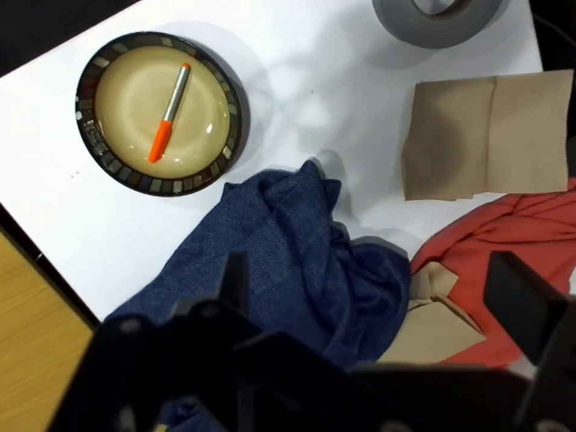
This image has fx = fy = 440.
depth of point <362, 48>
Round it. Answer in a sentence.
Point <362, 48> sits 57 centimetres from the camera.

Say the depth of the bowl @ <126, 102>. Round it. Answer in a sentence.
The bowl @ <126, 102> sits 57 centimetres from the camera.

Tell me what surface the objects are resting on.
They are resting on a white tabletop.

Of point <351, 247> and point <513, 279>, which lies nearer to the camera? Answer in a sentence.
Of point <351, 247> and point <513, 279>, the camera is closer to point <513, 279>.

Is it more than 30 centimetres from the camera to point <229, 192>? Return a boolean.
true

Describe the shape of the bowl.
The bowl is round.

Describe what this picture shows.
A view from above, past dark gripper parts, shows a bowl holding an orange and silver pen, a roll of gray tape, pieces of brown cardboard or paper, and dark blue and red cloths.

